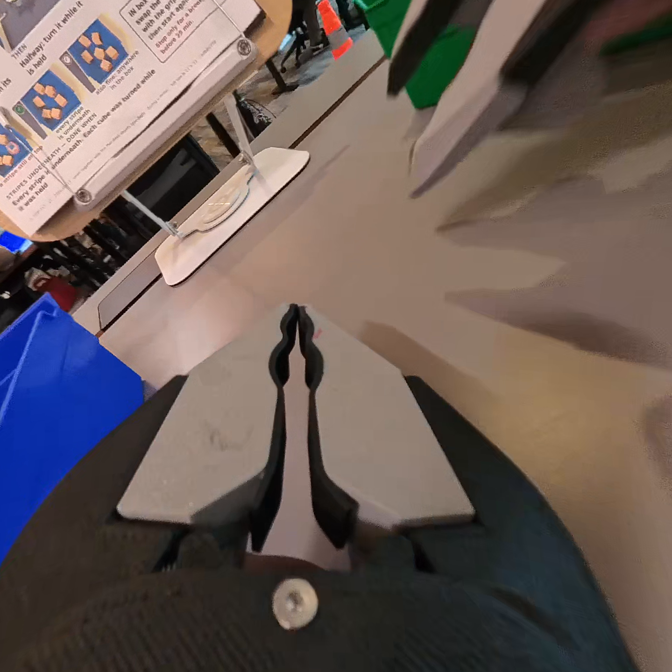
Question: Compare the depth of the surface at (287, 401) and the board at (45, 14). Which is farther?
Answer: The board at (45, 14) is deeper.

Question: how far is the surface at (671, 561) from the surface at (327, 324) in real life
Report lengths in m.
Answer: approx 0.117 m

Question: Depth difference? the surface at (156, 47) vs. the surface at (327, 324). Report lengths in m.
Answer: Looks like 0.192 m.

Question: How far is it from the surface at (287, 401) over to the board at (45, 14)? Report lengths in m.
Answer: Straight line: 0.363 m.

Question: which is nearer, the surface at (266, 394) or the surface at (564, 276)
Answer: The closer one is the surface at (266, 394).

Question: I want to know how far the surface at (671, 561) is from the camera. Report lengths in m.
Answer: About 0.115 m.

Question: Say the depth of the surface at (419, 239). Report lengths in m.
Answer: It's 0.253 m away.

